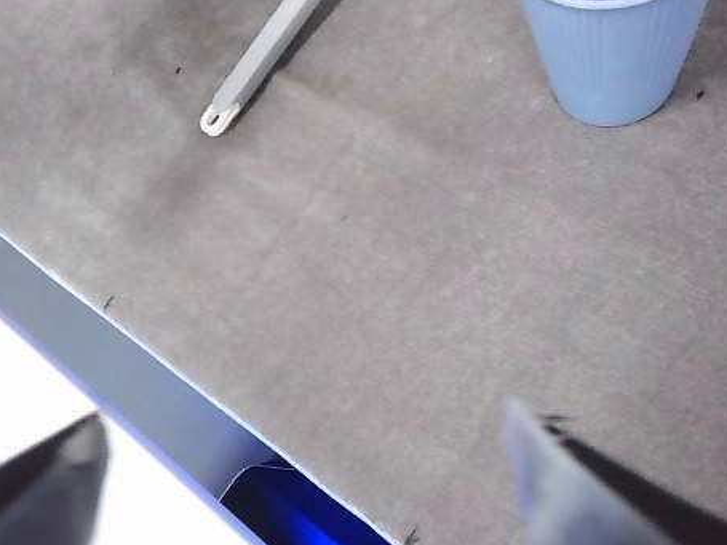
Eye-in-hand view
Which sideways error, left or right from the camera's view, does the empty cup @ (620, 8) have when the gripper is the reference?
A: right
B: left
A
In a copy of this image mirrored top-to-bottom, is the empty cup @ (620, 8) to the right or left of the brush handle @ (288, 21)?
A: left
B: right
B
